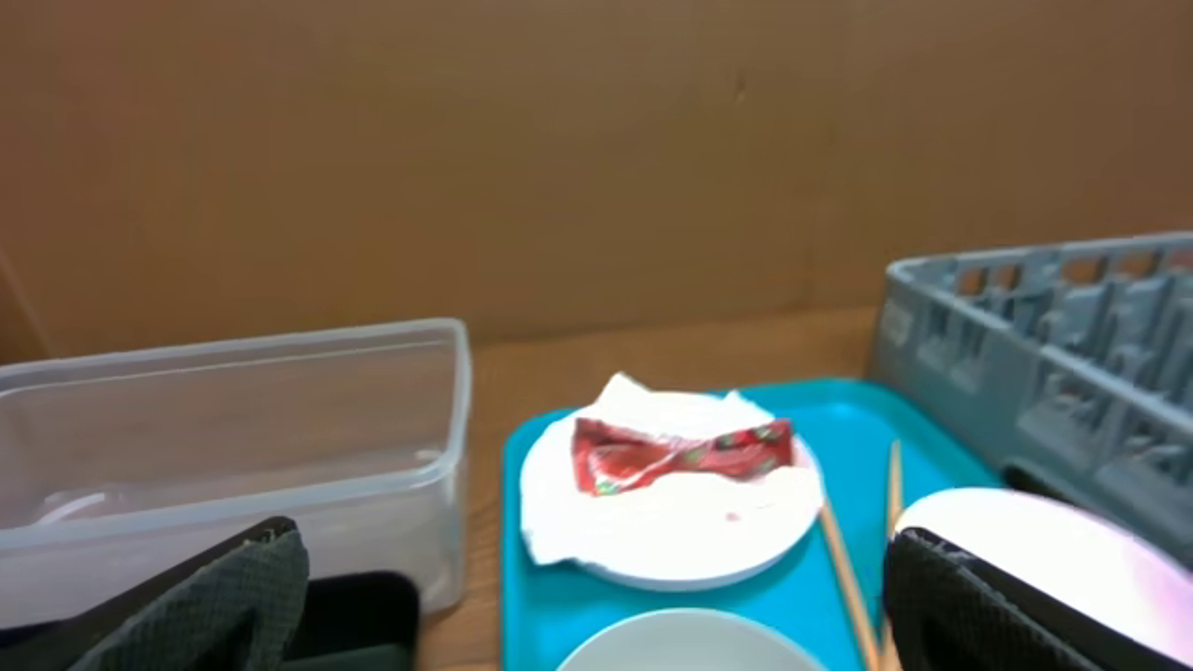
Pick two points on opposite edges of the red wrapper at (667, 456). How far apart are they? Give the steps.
Real size ~ 13.5 cm
Opposite edges: (573, 456), (793, 458)
Size in pixels = sqrt((793 - 573)**2 + (458 - 456)**2) = 220 px
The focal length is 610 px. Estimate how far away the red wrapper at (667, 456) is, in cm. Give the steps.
Distance = focal length * real size / size in pixels = 610 * 13.5 / 220 = 37.4 cm
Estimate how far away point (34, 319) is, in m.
0.576
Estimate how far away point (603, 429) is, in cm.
37.7
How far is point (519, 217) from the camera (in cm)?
58.8
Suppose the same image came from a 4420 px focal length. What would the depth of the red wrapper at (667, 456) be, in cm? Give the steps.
Distance = focal length * real size / size in pixels = 4420 * 13.5 / 220 = 271.2 cm
